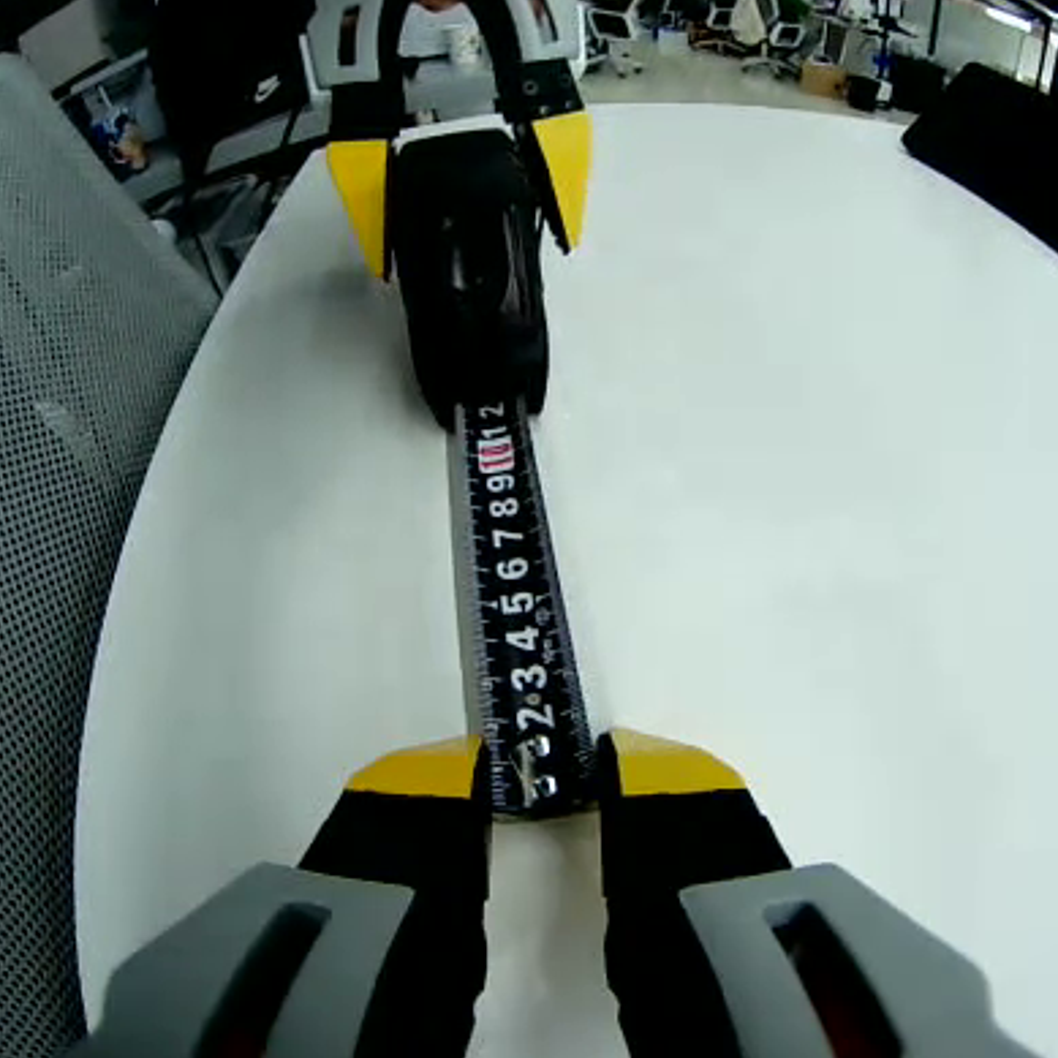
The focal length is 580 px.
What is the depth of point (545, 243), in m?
0.280
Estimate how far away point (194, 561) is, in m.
0.166
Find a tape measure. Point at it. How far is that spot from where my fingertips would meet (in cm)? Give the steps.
Where the fingertips would meet: at (545, 732), depth ≈ 12.5 cm
Tape measure: at (526, 694), depth ≈ 12.7 cm
Forward = object depth - fingertip depth = 12.7 - 12.5 = 0.2 cm
Right of the fingertips ≈ -0.4 cm
Down from the fingertips ≈ -0.9 cm
Total distance = √(forward² + right² + down²) = √(0.2² + (-0.4)² + (-0.9)²) = 1.0 cm
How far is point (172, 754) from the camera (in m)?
0.123
